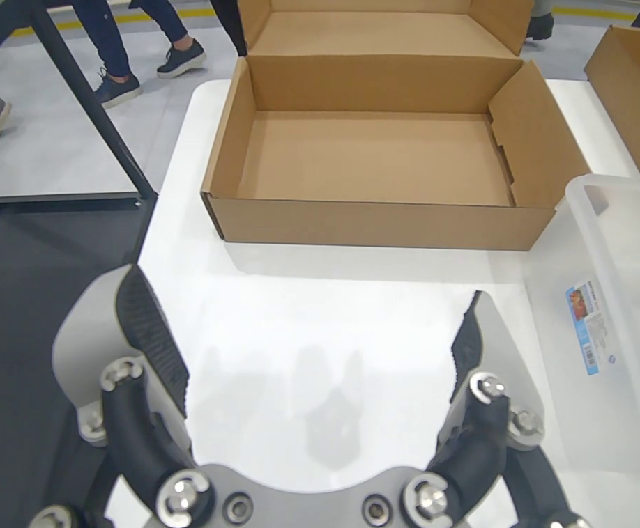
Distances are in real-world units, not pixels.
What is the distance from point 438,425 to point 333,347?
94 millimetres

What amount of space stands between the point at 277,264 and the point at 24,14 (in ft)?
1.27

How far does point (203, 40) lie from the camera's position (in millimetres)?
1627

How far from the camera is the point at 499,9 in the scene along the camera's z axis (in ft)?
1.41

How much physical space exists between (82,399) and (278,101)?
40.1 centimetres

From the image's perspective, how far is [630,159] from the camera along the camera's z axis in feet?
1.27

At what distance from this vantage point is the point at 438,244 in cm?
31.3

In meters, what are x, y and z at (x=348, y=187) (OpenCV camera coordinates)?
(0.029, -0.080, 0.357)

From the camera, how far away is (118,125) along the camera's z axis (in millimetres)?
1309

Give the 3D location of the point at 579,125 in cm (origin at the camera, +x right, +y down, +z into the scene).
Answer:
(31.5, -16.8, 41.7)

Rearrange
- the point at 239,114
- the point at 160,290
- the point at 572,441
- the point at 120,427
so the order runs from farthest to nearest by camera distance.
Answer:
1. the point at 239,114
2. the point at 160,290
3. the point at 572,441
4. the point at 120,427

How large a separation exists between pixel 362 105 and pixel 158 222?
0.906 feet

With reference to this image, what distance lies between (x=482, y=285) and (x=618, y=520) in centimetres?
19.1

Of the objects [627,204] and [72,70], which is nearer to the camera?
[627,204]

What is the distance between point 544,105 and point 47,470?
27.27 inches

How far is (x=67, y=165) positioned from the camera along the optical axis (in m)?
1.19

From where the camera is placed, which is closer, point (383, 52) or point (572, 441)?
point (572, 441)

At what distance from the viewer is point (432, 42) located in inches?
16.46

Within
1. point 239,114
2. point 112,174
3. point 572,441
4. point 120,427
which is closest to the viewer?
point 120,427

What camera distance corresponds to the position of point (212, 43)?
1.61 m

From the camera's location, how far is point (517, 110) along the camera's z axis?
0.37m

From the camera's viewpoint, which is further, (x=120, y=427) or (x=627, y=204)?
(x=627, y=204)

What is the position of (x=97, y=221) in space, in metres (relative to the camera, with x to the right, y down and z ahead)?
(-0.408, -0.079, 0.577)
